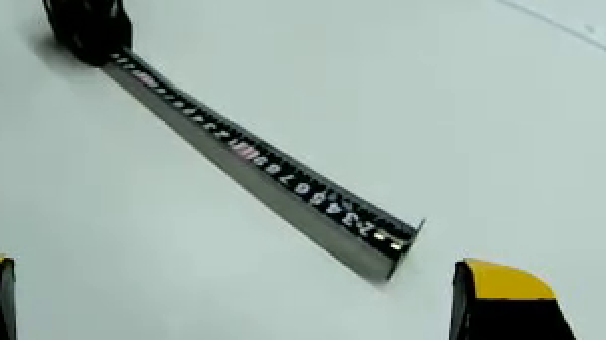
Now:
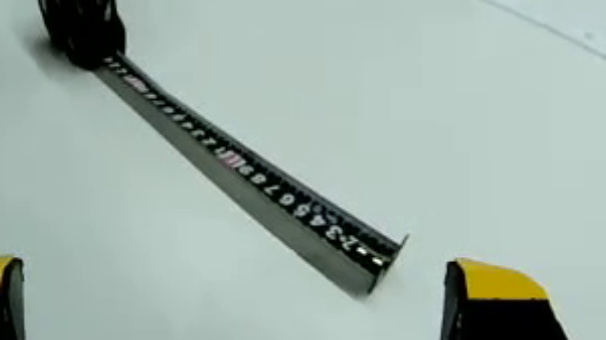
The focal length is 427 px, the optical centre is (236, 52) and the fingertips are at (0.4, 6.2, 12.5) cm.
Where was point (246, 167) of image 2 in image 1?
[260, 158]
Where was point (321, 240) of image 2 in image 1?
[338, 227]
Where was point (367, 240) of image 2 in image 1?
[384, 226]
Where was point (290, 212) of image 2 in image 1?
[306, 200]
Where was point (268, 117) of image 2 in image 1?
[278, 109]
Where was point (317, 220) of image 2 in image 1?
[333, 208]
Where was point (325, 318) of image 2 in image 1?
[338, 307]
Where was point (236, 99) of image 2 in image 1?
[245, 92]
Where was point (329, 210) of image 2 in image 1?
[345, 197]
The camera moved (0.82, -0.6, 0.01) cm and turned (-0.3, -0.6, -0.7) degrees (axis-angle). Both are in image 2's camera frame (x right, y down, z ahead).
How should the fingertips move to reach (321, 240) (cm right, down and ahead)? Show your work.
Match in image 1: (338, 227)
Lens distortion: too large to triangulate
Depth ≈ 17.9 cm
Right of the camera ≈ 3.9 cm
Down from the camera ≈ 8.6 cm
Offset = (right, down, depth) - fingertips = (3.9, 8.6, 17.9) - (0.4, 6.2, 12.5) = (3.5, 2.4, 5.4) cm
Between the fingers? no
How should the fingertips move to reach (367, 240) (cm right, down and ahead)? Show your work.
Match in image 1: (384, 226)
Lens distortion: too large to triangulate
Depth ≈ 17.6 cm
Right of the camera ≈ 6.0 cm
Down from the camera ≈ 8.7 cm
Offset = (right, down, depth) - fingertips = (6.0, 8.7, 17.6) - (0.4, 6.2, 12.5) = (5.6, 2.5, 5.1) cm
Between the fingers? no
